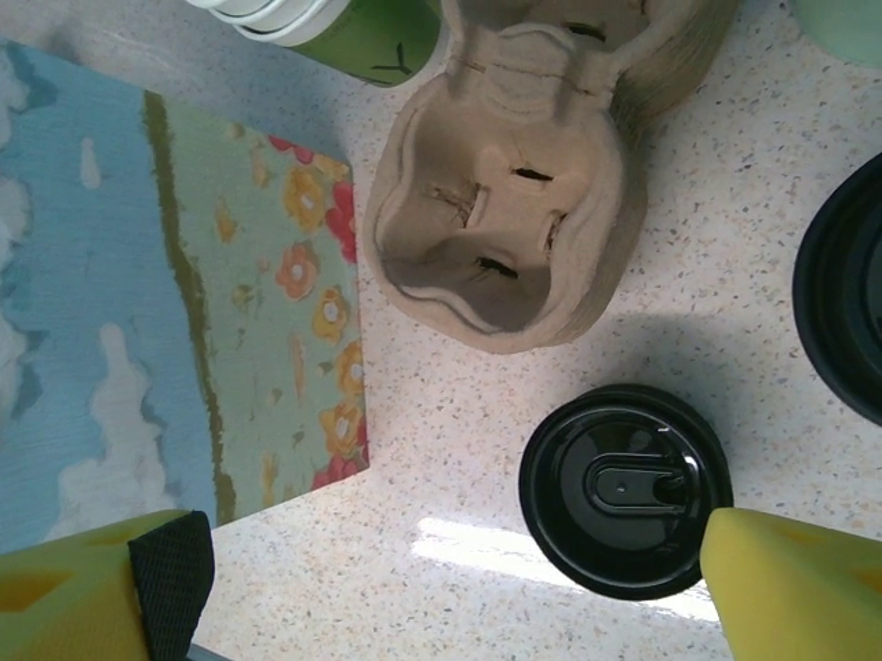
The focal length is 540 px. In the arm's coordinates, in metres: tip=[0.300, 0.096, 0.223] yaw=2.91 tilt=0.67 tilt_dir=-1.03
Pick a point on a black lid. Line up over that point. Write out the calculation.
Black lid: pixel (623, 468)
Going straight down, the gripper lands at: (628, 414)
Error right in the image: about -0.006 m
Error up in the image: about -0.027 m
Image right, in the arm's axes = (cos(yaw), sin(yaw)) = (cos(2.91), sin(2.91)) = (-0.973, 0.230)
Image up, in the arm's axes = (-sin(yaw), cos(yaw)) = (-0.230, -0.973)
Move = error right * image right + error up * image up = -0.006 * (-0.973, 0.230) + (-0.027) * (-0.230, -0.973) = (0.012, 0.025) m
Goal = tip + move = (0.300, 0.096) + (0.012, 0.025) = (0.312, 0.121) m
Length of the move = sqrt(0.012^2 + 0.025^2) = 0.028 m
Lined up already (within 0.02 m)? 0.028 >= 0.02, so no
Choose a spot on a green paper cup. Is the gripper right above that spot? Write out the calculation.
Green paper cup: pixel (378, 42)
Going straight down, the gripper lands at: (628, 414)
Error right in the image: about -0.124 m
Error up in the image: about 0.193 m
Image right, in the arm's axes = (cos(yaw), sin(yaw)) = (cos(2.91), sin(2.91)) = (-0.973, 0.230)
Image up, in the arm's axes = (-sin(yaw), cos(yaw)) = (-0.230, -0.973)
Move = error right * image right + error up * image up = -0.124 * (-0.973, 0.230) + 0.193 * (-0.230, -0.973) = (0.076, -0.216) m
Goal = tip + move = (0.300, 0.096) + (0.076, -0.216) = (0.376, -0.120) m
Length of the move = sqrt(0.076^2 + (-0.216)^2) = 0.229 m
Lined up (within 0.02 m)? 0.229 >= 0.02, so no
